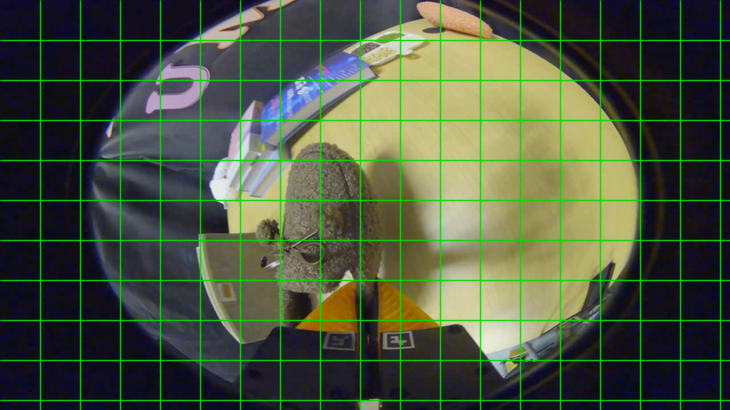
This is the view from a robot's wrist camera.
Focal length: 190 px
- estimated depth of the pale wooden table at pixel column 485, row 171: 6.7 inches
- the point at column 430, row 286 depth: 7.7 inches
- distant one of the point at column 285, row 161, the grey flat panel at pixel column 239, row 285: the point at column 285, row 161
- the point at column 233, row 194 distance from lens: 20.4 inches
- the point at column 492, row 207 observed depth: 6.5 inches
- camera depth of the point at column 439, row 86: 7.7 inches
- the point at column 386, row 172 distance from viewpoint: 9.3 inches
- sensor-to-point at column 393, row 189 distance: 9.0 inches
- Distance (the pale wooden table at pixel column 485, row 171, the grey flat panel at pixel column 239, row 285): 17.3 inches
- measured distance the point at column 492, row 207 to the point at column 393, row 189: 4.7 inches
